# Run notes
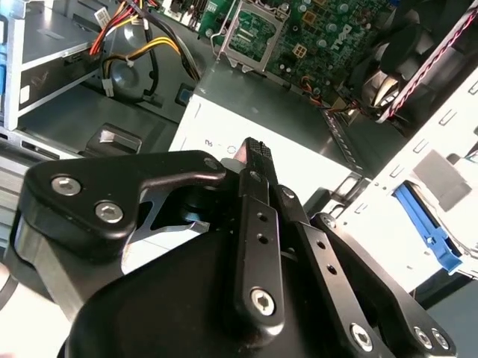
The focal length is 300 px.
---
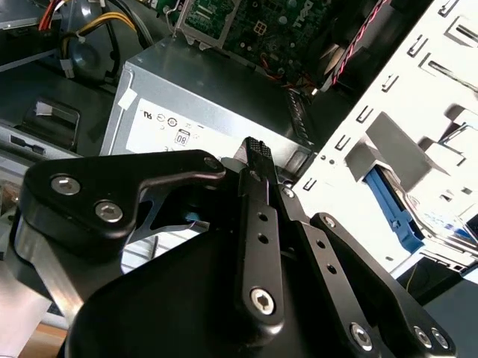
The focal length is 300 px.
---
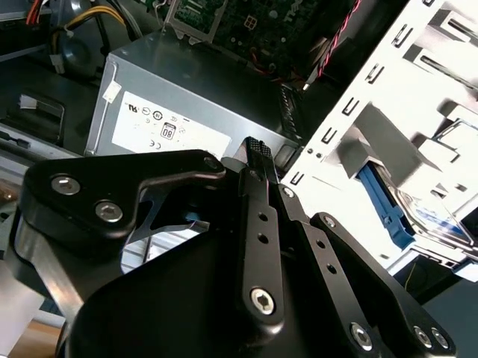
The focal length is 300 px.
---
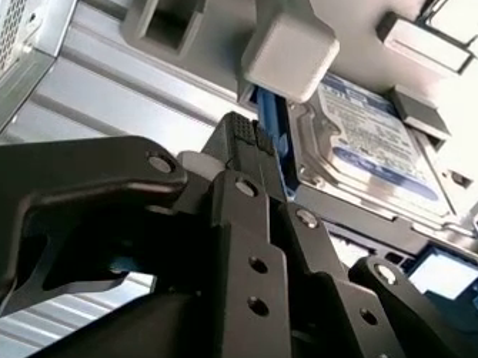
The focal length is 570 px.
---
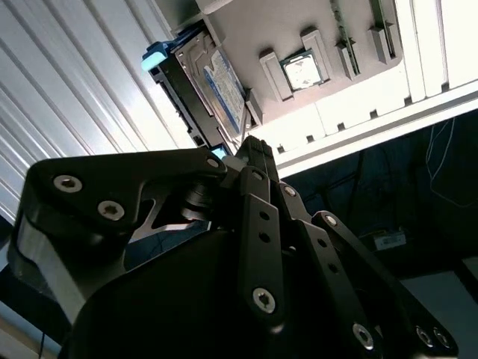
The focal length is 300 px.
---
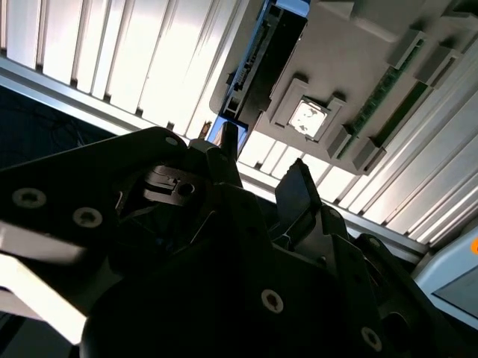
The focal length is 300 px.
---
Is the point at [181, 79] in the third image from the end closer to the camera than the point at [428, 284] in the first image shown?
Yep

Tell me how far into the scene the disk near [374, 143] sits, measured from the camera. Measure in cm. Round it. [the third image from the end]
Roughly 29 centimeters

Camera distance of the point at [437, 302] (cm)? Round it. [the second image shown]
Roughly 179 centimeters

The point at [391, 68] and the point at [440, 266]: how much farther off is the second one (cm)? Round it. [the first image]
Roughly 29 centimeters

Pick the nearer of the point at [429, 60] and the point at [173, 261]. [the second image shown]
The point at [173, 261]

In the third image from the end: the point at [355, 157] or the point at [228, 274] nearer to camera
The point at [228, 274]

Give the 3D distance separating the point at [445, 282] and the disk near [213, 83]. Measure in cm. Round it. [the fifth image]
Roughly 191 centimeters

